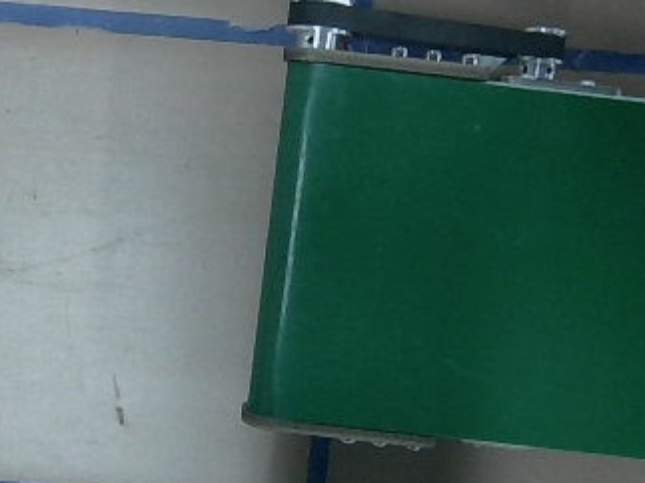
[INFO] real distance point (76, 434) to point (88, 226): 4 in
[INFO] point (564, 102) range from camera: 15 in
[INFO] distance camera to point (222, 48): 17 in
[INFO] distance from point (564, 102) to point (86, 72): 8 in
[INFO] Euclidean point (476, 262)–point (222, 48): 6 in
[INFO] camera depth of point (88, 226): 18 in
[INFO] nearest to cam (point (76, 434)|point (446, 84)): point (446, 84)
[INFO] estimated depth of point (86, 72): 17 in
